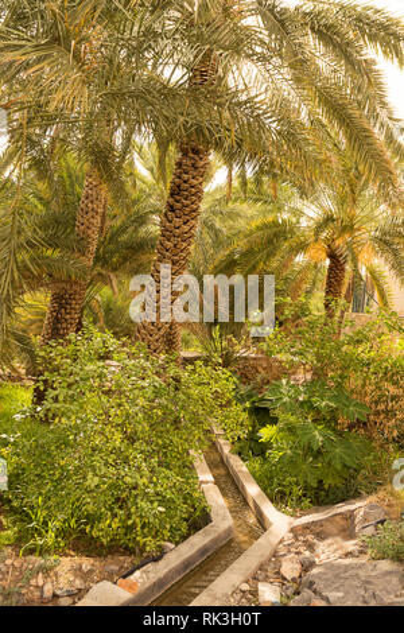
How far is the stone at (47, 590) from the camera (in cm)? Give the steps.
Edges: (48, 582), (47, 602)
True span ≈ 14.0 cm
Span in pixels = √((48 − 47)² + (602 − 582)²) = 20 px
Focal length ≈ 500 px
Depth = focal length × true span / span in pixels = 500 × 14.0 / 20 = 350.0 cm
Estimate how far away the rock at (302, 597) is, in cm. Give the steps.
Edges: (291, 605), (308, 589)
True span ≈ 16.8 cm
Span in pixels = √((308 − 291)² + (605 − 589)²) = 23 px
Depth = focal length × true span / span in pixels = 500 × 16.8 / 23 = 365.2 cm
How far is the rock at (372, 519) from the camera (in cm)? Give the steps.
Edges: (353, 518), (387, 518)
True span ≈ 31.0 cm
Span in pixels = 387 − 353 = 34 px
Depth = focal length × true span / span in pixels = 500 × 31.0 / 34 = 455.9 cm
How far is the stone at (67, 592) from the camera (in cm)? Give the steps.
Edges: (54, 593), (78, 591)
True span ≈ 16.7 cm
Span in pixels = √((78 − 54)² + (593 − 591)²) = 24 px
Depth = focal length × true span / span in pixels = 500 × 16.7 / 24 = 347.9 cm
